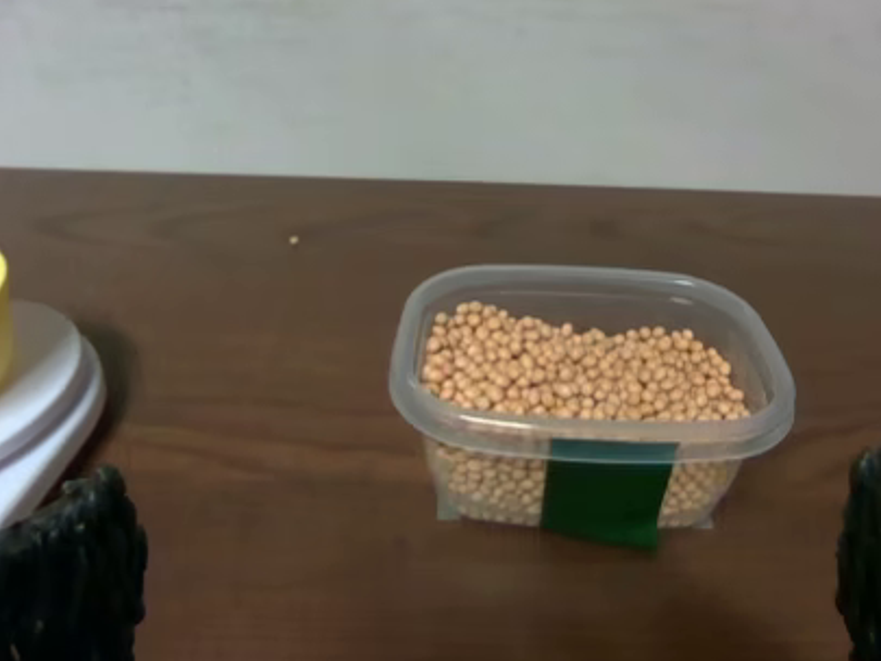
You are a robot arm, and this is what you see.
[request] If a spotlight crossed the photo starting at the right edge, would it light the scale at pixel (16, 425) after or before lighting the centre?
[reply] After.
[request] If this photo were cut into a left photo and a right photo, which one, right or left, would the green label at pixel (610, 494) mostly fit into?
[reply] Right.
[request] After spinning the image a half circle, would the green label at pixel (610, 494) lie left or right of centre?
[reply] Left.
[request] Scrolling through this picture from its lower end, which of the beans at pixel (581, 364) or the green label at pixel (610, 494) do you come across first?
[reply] The green label.
